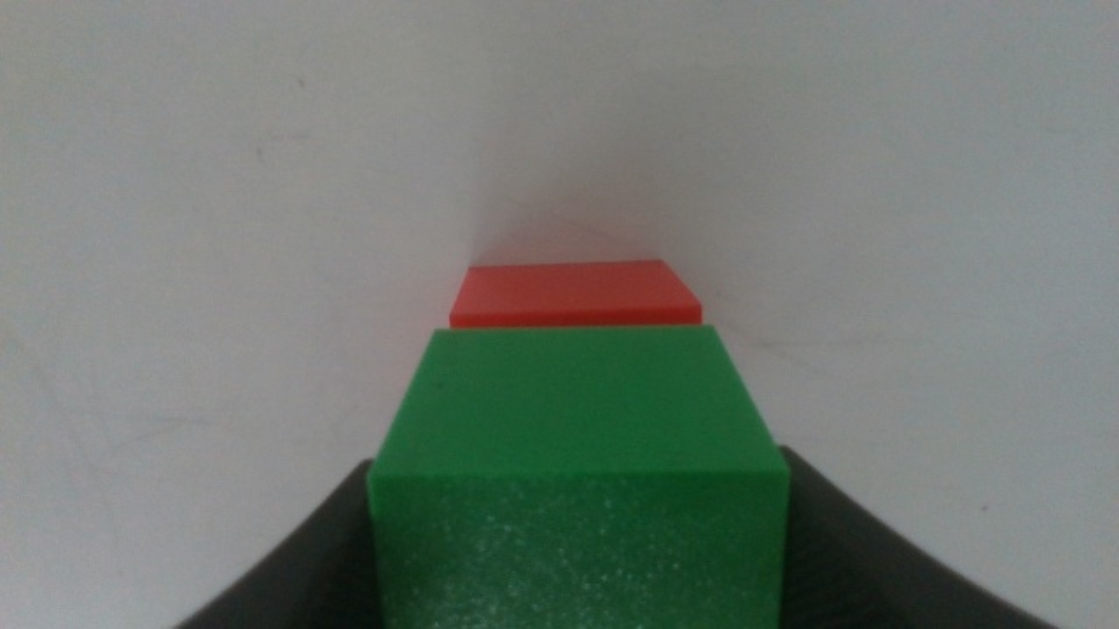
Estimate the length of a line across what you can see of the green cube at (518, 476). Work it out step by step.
Actual size ≈ 5.3 cm
Opposite edges: (369, 476), (787, 476)
Size in the image = 787 - 369 = 418 px
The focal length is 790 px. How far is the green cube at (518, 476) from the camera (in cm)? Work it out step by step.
Distance = focal length * actual size / size in the image = 790 * 5.3 / 418 = 10.0 cm
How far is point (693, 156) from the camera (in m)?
0.195
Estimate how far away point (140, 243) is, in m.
0.191
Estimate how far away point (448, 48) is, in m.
0.186
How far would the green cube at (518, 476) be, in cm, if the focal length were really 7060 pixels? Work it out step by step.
Distance = focal length * actual size / size in the image = 7060 * 5.3 / 418 = 89.5 cm
